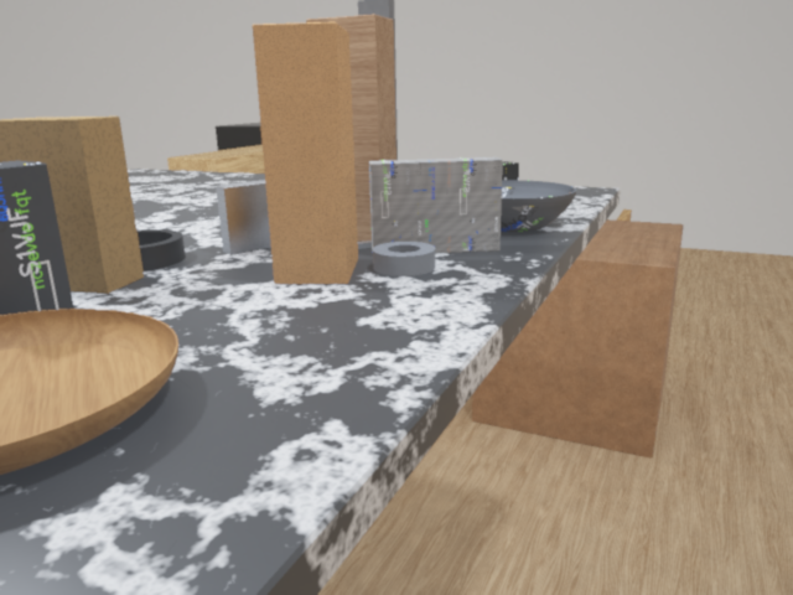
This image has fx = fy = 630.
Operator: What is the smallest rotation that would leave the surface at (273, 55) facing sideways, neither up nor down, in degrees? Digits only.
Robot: 0
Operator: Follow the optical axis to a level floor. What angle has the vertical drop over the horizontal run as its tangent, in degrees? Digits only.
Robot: 18
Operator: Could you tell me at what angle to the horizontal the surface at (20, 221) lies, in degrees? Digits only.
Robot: 90
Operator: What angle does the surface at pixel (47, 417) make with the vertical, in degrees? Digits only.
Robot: 90
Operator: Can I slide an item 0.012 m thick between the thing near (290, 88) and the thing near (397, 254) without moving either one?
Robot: Yes
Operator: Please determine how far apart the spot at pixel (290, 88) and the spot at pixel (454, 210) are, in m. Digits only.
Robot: 0.216
